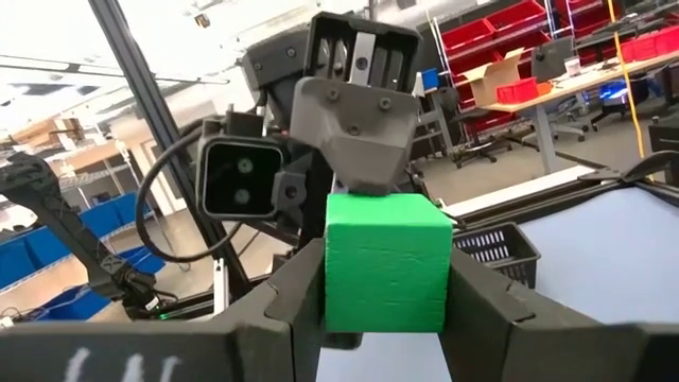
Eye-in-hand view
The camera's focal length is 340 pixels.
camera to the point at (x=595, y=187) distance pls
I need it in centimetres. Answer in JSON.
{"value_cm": 56.5}

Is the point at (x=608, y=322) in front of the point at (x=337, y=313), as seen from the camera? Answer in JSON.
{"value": false}

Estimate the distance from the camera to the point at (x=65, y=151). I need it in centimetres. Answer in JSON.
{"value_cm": 381.1}

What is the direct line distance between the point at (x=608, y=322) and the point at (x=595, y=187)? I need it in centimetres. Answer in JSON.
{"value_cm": 31.4}

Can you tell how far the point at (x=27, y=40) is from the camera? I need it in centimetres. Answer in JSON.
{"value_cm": 320.0}

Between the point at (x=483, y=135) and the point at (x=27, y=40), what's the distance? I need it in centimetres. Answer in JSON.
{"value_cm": 464.4}

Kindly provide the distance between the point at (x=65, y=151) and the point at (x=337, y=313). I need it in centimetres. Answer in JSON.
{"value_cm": 486.5}

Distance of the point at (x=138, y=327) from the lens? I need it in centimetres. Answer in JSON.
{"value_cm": 3.5}

